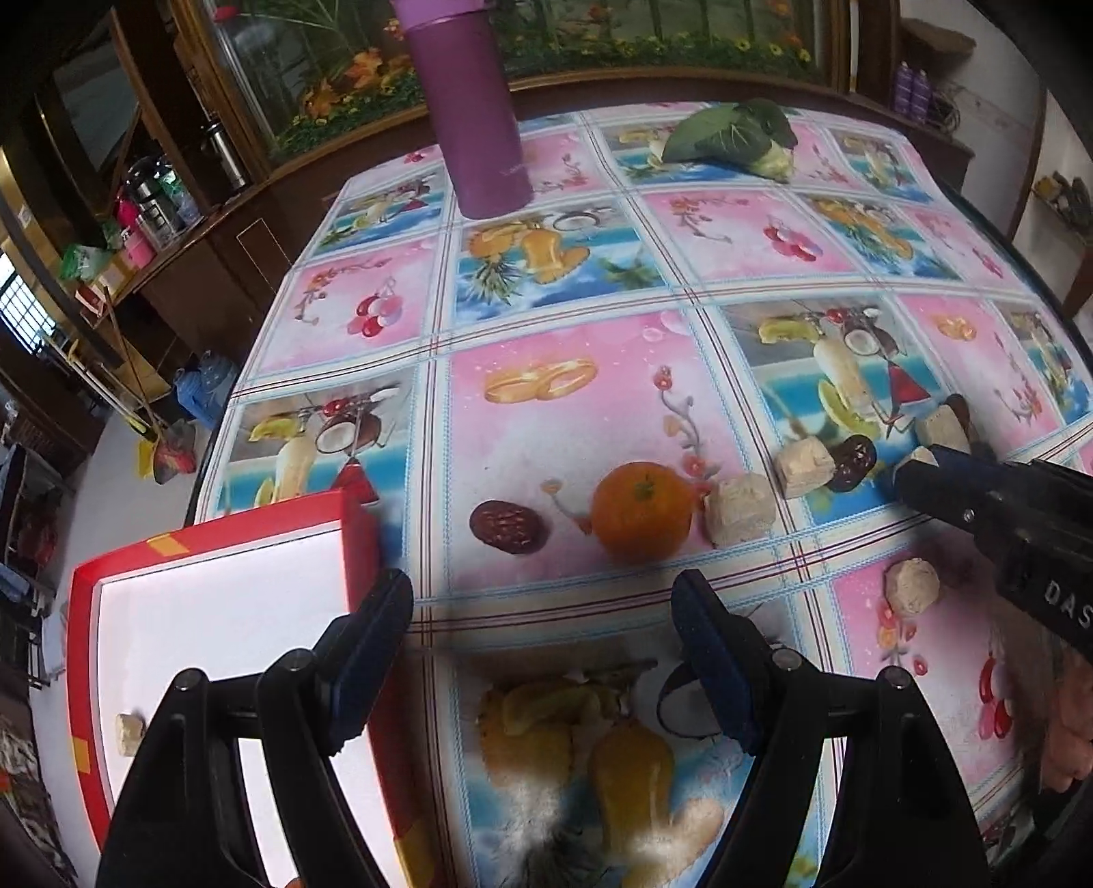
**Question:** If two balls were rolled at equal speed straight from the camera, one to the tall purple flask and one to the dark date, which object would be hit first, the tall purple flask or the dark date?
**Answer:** The dark date.

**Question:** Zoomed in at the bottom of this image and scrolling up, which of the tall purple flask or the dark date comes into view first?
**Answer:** The dark date.

